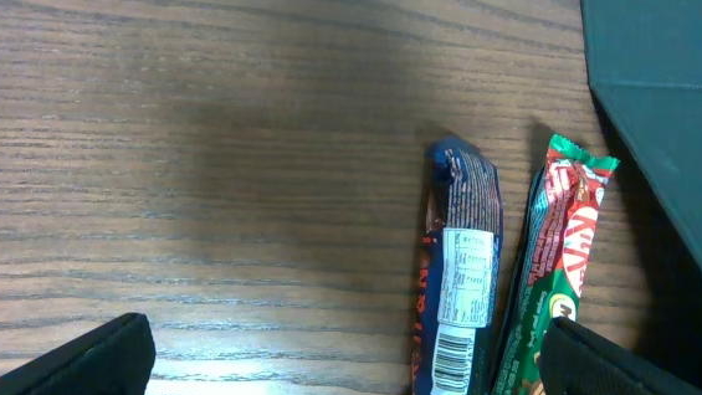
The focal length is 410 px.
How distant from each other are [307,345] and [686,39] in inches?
11.20

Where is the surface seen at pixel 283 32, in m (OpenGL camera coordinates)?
(-0.034, 0.083, -0.201)

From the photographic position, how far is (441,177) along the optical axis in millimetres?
188

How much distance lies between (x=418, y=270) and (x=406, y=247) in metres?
0.012

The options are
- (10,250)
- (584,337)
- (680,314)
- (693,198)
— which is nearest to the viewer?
(584,337)

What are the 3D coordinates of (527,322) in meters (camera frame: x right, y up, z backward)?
(0.080, -0.057, -0.185)

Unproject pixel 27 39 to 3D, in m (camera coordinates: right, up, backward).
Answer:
(-0.147, 0.072, -0.178)

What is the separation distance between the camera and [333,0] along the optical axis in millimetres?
208

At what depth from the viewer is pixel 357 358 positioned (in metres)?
0.188

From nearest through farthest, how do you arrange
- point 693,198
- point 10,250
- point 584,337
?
point 584,337 < point 10,250 < point 693,198

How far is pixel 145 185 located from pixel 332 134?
0.293ft

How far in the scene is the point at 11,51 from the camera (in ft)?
0.578

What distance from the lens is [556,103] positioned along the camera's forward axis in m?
0.225

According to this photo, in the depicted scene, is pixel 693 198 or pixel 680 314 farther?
pixel 680 314

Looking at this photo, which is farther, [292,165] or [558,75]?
[558,75]

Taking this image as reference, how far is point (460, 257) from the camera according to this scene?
0.574ft

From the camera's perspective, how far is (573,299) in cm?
18.0

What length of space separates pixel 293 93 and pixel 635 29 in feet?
0.682

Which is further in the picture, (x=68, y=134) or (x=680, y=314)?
(x=680, y=314)

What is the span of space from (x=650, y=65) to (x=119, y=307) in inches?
12.26

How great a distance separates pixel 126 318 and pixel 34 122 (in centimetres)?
14.0

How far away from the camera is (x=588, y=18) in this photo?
0.771ft

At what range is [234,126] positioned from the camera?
7.51 inches
